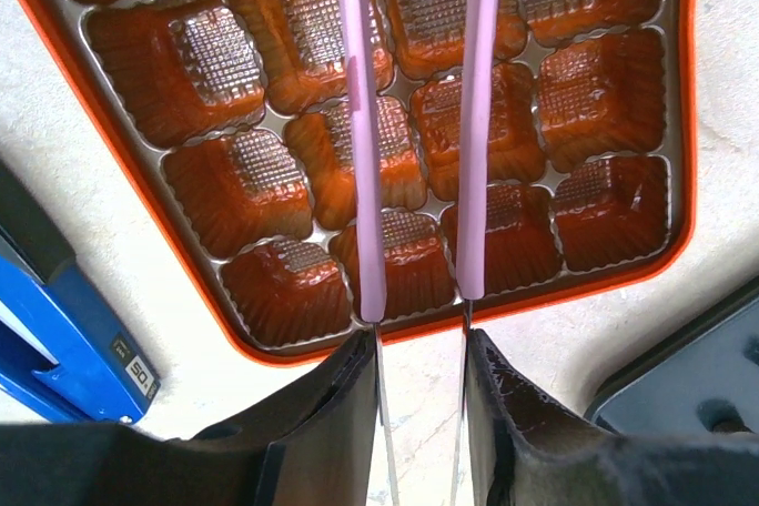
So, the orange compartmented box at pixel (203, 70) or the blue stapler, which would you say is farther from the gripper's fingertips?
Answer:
The blue stapler.
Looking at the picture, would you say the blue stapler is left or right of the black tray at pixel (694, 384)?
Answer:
Left.
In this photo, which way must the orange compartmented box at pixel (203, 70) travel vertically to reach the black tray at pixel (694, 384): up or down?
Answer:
Down.
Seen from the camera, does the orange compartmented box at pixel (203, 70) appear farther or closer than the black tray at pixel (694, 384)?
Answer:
Closer.
